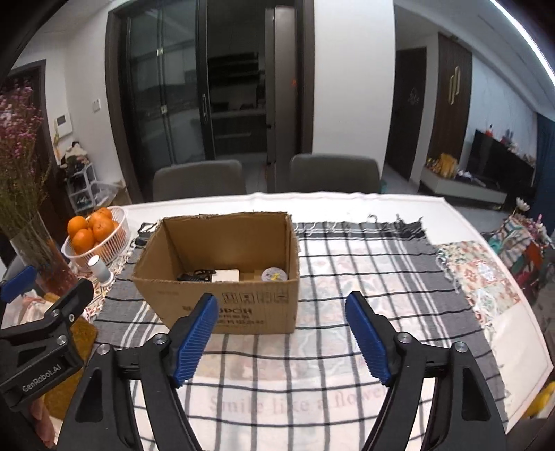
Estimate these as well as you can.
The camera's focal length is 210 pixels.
- Between the white square block at x=227, y=274 and the table at x=347, y=201, which is further from where the shot was taken?
= table
- Going by depth from the camera, is the round tin at x=274, y=274 the nearer one relative to the spot at pixel x=295, y=277?
= No
- The spot at pixel x=179, y=141: more than 60 centimeters from the lens or not?
= Yes
- Nearer to camera: the spot at pixel x=164, y=96, or the spot at pixel x=260, y=397?
= spot at pixel x=260, y=397
